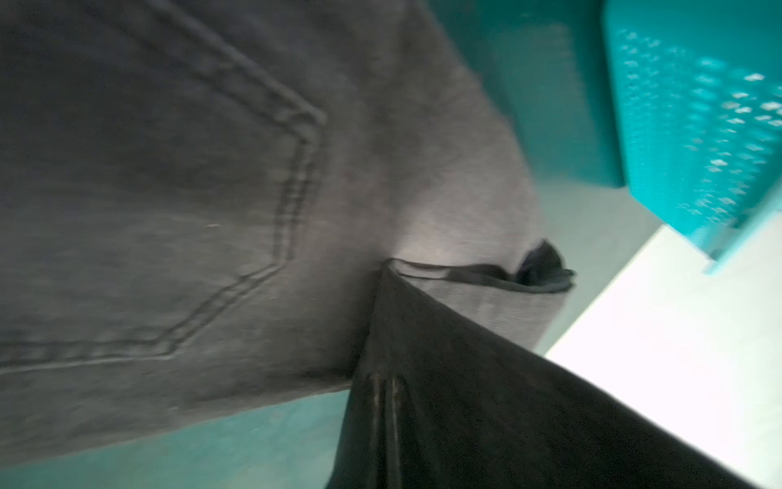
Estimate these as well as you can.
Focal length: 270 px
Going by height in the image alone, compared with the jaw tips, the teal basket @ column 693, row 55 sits higher.
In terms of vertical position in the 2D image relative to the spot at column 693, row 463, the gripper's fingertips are further up.
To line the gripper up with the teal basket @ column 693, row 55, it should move 5.4 inches right and 4.0 inches up.
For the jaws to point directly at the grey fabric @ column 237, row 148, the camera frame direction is up.
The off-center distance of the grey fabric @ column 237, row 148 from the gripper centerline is 2.0 inches left.
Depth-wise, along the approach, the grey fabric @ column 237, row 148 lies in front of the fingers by 1.3 inches.
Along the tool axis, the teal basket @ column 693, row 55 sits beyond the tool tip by 3.2 inches.
